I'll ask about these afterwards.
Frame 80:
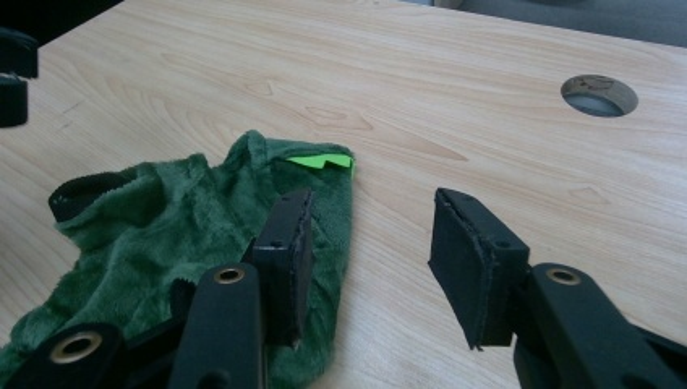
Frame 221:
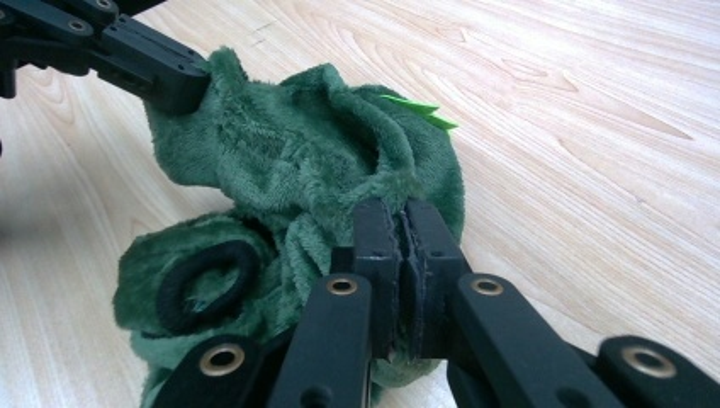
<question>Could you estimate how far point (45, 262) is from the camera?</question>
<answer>The camera depth at point (45, 262) is 0.224 m.</answer>
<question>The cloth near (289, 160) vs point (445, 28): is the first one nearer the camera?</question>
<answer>Yes</answer>
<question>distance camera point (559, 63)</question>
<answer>Seen from the camera, point (559, 63) lies at a depth of 0.272 m.</answer>
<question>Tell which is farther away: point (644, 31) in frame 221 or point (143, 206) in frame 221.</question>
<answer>Comparing point (644, 31) in frame 221 with point (143, 206) in frame 221, the object at greater depth is point (644, 31) in frame 221.</answer>
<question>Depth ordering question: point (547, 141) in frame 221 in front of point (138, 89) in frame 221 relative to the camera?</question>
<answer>No</answer>
